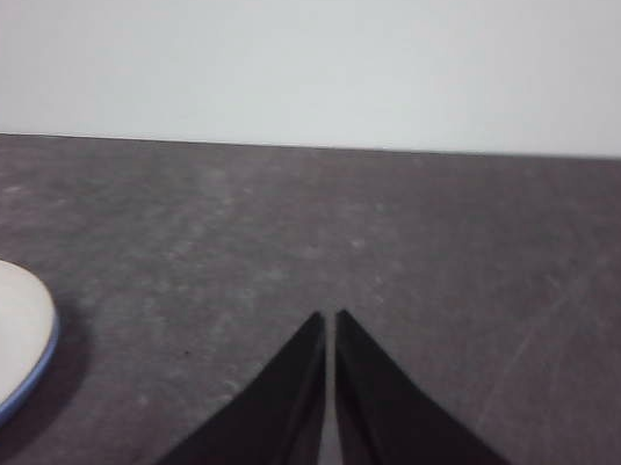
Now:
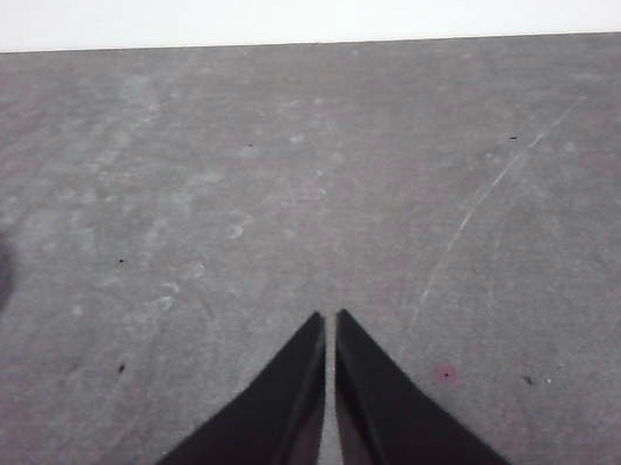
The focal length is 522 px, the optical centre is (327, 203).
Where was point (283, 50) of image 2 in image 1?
[349, 154]
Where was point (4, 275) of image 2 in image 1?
[80, 356]
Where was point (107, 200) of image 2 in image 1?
[179, 289]
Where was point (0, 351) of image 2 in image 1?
[70, 433]
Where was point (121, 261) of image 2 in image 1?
[187, 353]
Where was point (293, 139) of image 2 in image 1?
[354, 243]
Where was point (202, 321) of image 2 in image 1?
hidden
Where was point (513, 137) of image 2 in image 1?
[574, 261]
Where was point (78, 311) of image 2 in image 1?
[143, 401]
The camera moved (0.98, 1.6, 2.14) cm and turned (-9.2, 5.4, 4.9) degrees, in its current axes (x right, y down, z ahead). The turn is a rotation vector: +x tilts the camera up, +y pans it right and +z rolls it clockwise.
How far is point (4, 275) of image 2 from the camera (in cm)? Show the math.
Match in image 1: (80, 356)
Lens distortion: small
Without the rotation = (80, 356) rotated by (9.2, -5.4, -4.9) degrees = (38, 296)
Disparity in x = 38 - 4 = 34 px
Pixels from centre = 38 - 327 = -289 px
Depth = (focal length * move right - pixels from centre * move ahead) / disparity = (522 * 0.98 - (-289) * 2.14) / 34 = (511.56 - (-618.46)) / 34 = 1130.02 / 34 = 33.2 cm
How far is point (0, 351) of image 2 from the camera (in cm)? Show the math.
Match in image 1: (70, 433)
Lens distortion: small
Without the rotation = (70, 433) rotated by (9.2, -5.4, -4.9) degrees = (41, 370)
Disparity in x = 41 - 0 = 41 px
Pixels from centre = 41 - 327 = -286 px
Depth = (focal length * move right - pixels from centre * move ahead) / disparity = (522 * 0.98 - (-286) * 2.14) / 41 = (511.56 - (-612.04)) / 41 = 1123.6 / 41 = 27.4 cm
